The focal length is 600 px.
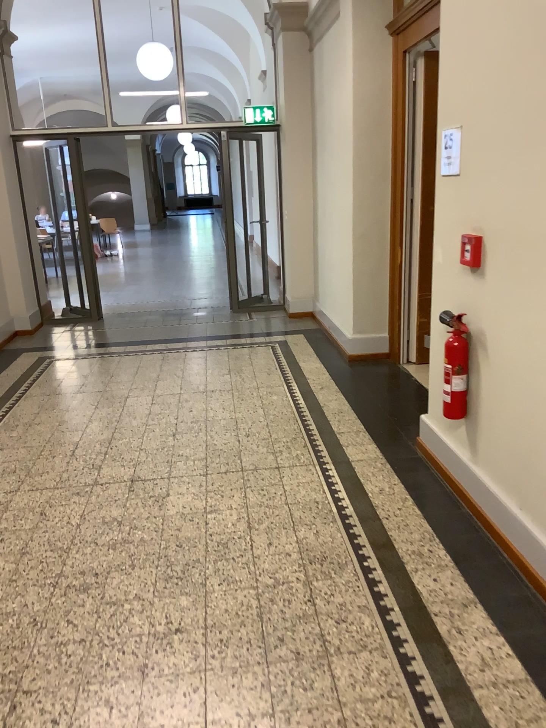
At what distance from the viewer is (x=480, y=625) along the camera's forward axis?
211 centimetres

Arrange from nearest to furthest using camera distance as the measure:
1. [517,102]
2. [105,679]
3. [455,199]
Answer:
1. [105,679]
2. [517,102]
3. [455,199]

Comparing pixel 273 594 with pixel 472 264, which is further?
pixel 472 264

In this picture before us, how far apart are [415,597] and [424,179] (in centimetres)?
326

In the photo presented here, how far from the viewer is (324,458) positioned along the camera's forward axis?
3469mm

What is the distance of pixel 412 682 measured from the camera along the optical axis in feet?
6.17

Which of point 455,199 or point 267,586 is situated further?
point 455,199

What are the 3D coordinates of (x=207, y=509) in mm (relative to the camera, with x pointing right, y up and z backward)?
(-315, -751, -2967)

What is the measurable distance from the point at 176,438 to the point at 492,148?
2.45m

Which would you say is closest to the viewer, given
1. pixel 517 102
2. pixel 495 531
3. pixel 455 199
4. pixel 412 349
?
pixel 517 102

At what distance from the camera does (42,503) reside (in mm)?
3078

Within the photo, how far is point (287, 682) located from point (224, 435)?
2.05 m

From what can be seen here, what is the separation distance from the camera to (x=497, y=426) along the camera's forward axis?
8.49 ft

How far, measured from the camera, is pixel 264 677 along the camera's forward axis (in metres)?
1.93

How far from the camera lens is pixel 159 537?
2.74 metres

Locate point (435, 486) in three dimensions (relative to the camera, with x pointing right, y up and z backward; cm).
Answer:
(83, -66, -307)

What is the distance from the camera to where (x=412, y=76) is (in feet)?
15.1

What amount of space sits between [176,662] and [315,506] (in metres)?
1.12

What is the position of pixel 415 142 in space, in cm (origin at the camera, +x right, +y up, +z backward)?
(110, 164, -464)

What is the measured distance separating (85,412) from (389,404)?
2150 millimetres

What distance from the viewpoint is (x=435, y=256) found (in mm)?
3121

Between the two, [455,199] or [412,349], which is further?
[412,349]

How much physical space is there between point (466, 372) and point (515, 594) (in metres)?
0.99
